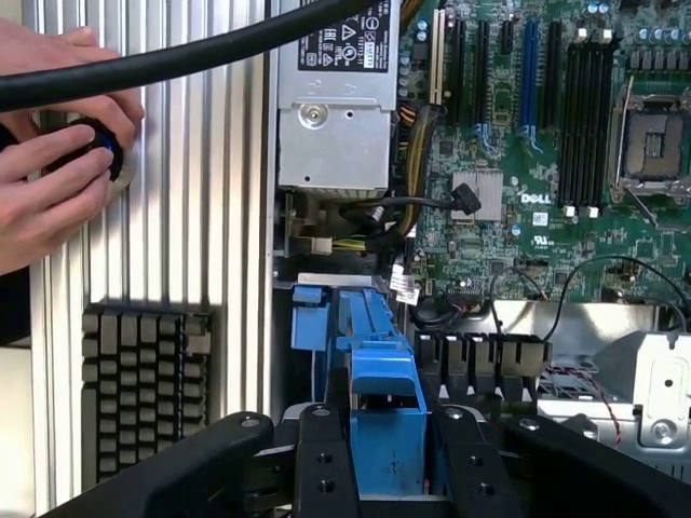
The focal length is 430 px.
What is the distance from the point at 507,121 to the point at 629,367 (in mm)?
226

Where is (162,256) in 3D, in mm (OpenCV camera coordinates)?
(-182, -7, 422)

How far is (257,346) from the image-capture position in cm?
41.4

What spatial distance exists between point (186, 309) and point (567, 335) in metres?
0.37

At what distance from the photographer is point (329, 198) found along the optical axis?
31.5cm

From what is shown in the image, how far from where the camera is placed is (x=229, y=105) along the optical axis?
0.41 meters

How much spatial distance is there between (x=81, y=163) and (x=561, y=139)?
410 millimetres

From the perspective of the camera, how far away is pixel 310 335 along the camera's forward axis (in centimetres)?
26.0

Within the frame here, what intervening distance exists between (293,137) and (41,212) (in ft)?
0.73

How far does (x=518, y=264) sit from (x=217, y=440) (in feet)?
1.16

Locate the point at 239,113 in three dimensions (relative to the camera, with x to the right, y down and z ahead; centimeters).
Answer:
(-10.1, -14.3, 40.3)

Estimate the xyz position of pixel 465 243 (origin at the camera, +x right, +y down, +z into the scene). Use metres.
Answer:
(0.111, -0.019, 0.390)

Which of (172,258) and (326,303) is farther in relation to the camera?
(172,258)

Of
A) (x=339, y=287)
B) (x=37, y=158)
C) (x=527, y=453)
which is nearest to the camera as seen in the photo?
(x=527, y=453)

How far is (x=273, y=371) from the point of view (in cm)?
25.4

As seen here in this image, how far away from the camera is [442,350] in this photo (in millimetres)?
324

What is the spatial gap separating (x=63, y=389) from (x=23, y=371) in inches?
6.28

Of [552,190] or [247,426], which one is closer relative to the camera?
[247,426]

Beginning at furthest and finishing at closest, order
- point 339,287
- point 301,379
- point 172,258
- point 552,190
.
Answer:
1. point 172,258
2. point 552,190
3. point 301,379
4. point 339,287

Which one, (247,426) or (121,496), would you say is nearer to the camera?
(121,496)

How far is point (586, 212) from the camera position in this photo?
1.208 feet

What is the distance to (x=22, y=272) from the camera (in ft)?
1.44

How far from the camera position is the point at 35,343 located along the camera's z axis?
16.93 inches
